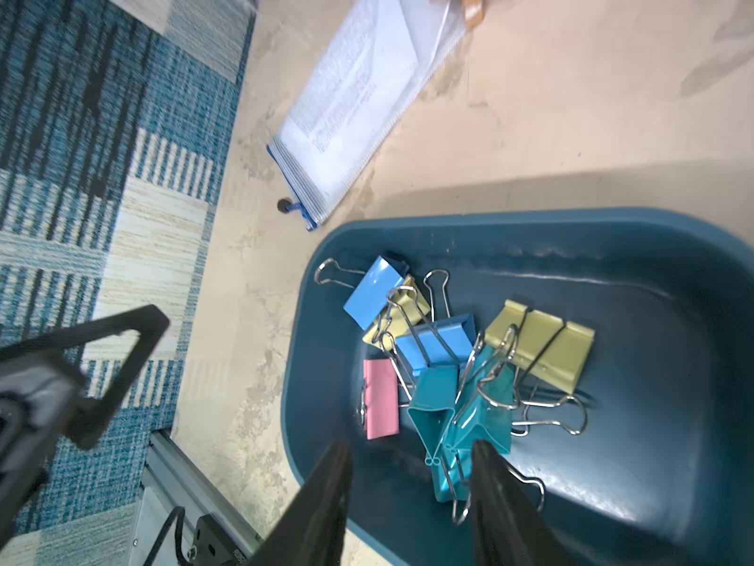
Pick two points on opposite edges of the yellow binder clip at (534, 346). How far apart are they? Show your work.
True span ≈ 3.3 cm
Opposite edges: (526, 369), (547, 314)
Span in pixels = √((547 - 526)² + (369 - 314)²) = 59 px
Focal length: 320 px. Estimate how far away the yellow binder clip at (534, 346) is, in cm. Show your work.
Distance from the camera = focal length × true span / span in pixels = 320 × 3.3 / 59 = 17.9 cm
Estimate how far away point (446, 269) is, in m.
0.236
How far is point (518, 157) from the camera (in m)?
0.221
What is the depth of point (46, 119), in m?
0.404
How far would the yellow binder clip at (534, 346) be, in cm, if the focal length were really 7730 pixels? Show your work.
Distance from the camera = focal length × true span / span in pixels = 7730 × 3.3 / 59 = 432.4 cm
